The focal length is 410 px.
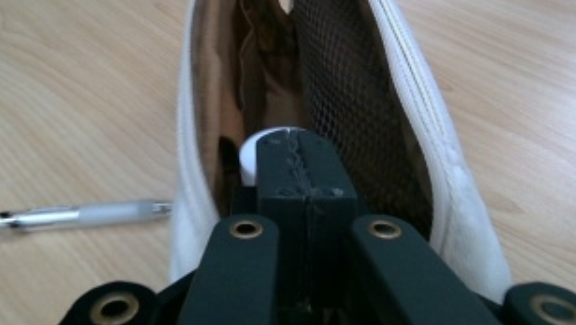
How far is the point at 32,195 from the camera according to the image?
22.0 cm

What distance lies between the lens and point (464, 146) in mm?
247

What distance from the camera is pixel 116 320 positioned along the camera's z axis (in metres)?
0.05

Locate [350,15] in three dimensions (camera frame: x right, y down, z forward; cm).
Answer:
(2.6, -6.3, 17.2)

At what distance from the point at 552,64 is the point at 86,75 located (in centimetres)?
32.9

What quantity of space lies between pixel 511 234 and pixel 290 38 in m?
0.17

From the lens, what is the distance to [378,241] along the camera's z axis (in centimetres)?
7.0

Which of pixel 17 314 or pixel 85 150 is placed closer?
pixel 17 314

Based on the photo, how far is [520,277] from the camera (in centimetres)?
20.0

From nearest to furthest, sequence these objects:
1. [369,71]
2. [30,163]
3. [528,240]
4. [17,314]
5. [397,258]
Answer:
[397,258] → [369,71] → [17,314] → [528,240] → [30,163]

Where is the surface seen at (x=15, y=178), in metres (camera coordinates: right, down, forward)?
(-0.160, 0.009, 0.226)

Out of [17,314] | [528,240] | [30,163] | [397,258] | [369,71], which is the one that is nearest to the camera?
[397,258]

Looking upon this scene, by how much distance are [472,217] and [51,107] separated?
0.27 metres

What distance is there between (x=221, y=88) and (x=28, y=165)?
0.542ft

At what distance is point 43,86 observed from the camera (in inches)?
10.74

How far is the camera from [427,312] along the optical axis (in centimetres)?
5.5

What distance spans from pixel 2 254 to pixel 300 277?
0.19 metres

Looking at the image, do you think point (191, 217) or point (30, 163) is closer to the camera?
point (191, 217)

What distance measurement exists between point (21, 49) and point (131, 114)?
0.13 m

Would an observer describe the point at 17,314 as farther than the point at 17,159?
No

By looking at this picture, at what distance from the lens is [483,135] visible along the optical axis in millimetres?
253

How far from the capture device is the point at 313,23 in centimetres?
19.1

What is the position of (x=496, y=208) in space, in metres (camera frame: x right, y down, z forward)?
(0.108, 0.023, 0.222)
